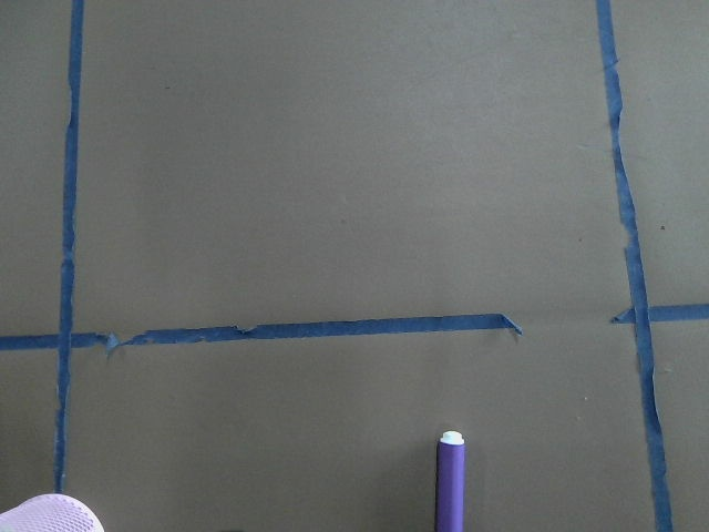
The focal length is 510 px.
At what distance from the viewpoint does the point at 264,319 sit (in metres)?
0.357

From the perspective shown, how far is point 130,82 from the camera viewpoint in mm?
392

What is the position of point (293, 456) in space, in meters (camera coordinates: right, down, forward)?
(-0.042, 0.128, 0.342)

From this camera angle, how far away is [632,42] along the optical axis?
1.204 ft

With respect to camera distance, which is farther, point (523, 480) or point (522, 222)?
point (522, 222)

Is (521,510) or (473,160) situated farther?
(473,160)

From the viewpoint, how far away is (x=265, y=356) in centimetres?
35.3

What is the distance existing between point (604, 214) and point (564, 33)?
13.7 cm

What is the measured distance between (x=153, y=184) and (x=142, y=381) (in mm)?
142

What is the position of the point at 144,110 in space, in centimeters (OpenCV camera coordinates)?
(-16.0, -11.7, 38.8)

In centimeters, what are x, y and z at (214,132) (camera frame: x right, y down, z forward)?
(-10.5, -9.8, 38.1)

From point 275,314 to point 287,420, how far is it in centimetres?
7.2

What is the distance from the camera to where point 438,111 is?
370 millimetres

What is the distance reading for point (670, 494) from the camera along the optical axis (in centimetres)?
32.1

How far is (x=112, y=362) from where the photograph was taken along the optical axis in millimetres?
360

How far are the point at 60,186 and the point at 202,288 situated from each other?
5.40 inches

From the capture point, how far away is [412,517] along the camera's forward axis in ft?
1.082

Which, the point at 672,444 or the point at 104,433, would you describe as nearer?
the point at 672,444

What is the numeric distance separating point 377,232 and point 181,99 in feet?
0.594

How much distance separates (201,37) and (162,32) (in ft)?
0.104

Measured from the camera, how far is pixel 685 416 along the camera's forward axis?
32.7 cm
